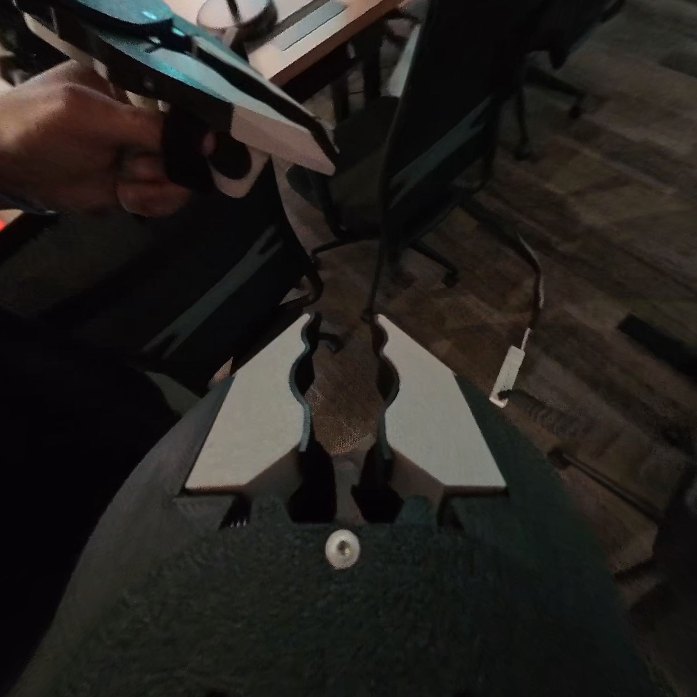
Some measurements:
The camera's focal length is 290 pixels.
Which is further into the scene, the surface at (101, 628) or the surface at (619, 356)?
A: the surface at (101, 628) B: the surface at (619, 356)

B

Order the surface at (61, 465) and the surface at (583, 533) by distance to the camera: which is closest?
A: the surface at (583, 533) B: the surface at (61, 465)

A

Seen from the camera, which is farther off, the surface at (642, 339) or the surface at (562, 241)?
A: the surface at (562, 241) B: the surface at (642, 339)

A

